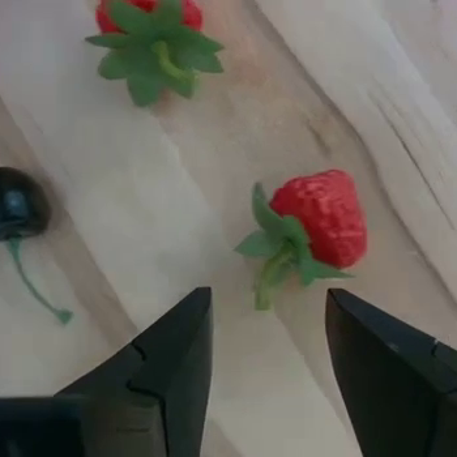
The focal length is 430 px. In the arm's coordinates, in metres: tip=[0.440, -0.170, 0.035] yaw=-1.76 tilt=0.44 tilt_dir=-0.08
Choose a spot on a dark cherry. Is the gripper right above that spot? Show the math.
Dark cherry: pixel (5, 206)
Going straight down, the gripper lands at: (275, 295)
Gap right in the picture ≈ -0.085 m
Gap up in the picture ≈ 0.028 m
Picture right, in the arm's axes = (cos(yaw), sin(yaw)) = (cos(-1.76), sin(-1.76)) = (-0.188, -0.982)
Picture up, in the arm's axes = (-sin(yaw), cos(yaw)) = (0.982, -0.188)
Move = gap right · picture right + gap up · picture up = -0.085 · (-0.188, -0.982) + 0.028 · (0.982, -0.188) = (0.043, 0.078) m
New position = tip + move = (0.440, -0.170) + (0.043, 0.078) = (0.483, -0.092) m
Length of the move = √(0.043² + 0.078²) = 0.089 m
Lined up (within 0.02 m)? 0.089 ≥ 0.02, so no
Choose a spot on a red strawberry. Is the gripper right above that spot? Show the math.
Red strawberry: pixel (316, 218)
Going straight down, the gripper lands at: (275, 295)
Gap right in the picture ≈ 0.011 m
Gap up in the picture ≈ 0.023 m
Picture right, in the arm's axes = (cos(yaw), sin(yaw)) = (cos(-1.76), sin(-1.76)) = (-0.188, -0.982)
Picture up, in the arm's axes = (-sin(yaw), cos(yaw)) = (0.982, -0.188)
Move = gap right · picture right + gap up · picture up = 0.011 · (-0.188, -0.982) + 0.023 · (0.982, -0.188) = (0.021, -0.015) m
New position = tip + move = (0.440, -0.170) + (0.021, -0.015) = (0.461, -0.185) m
Length of the move = √(0.021² + (-0.015)²) = 0.026 m
Lined up (within 0.02 m)? 0.026 ≥ 0.02, so no
